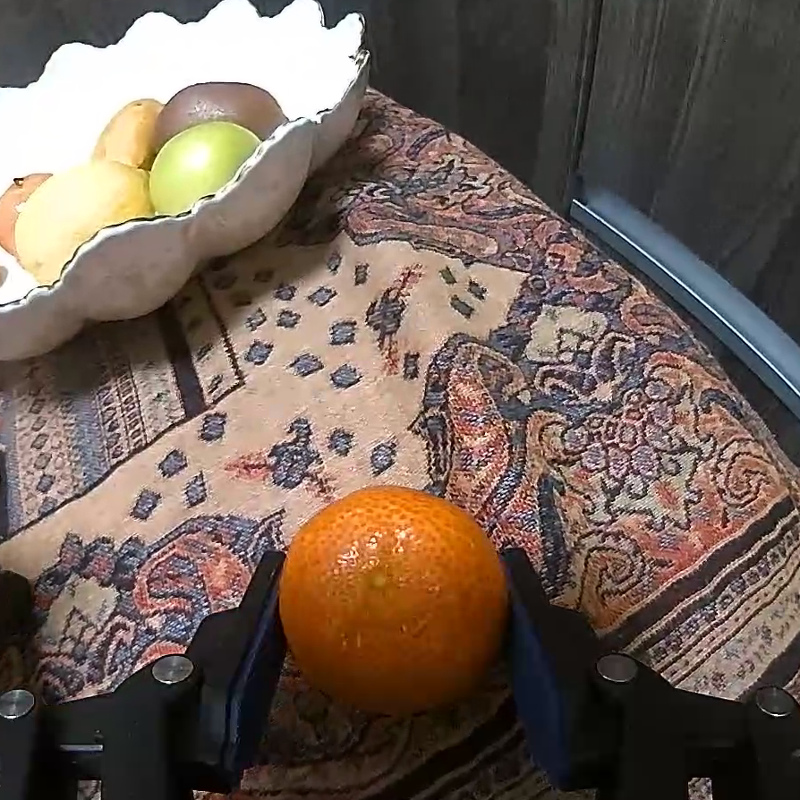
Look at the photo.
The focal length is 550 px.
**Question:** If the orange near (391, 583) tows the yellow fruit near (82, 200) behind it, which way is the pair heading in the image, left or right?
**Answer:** right

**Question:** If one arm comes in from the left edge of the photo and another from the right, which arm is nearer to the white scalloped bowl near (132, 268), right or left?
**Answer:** left

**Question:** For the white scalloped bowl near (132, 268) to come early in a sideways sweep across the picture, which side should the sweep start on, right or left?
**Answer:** left

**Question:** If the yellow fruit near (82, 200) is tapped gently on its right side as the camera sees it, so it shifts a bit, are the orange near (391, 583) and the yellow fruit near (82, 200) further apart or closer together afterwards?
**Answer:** further apart

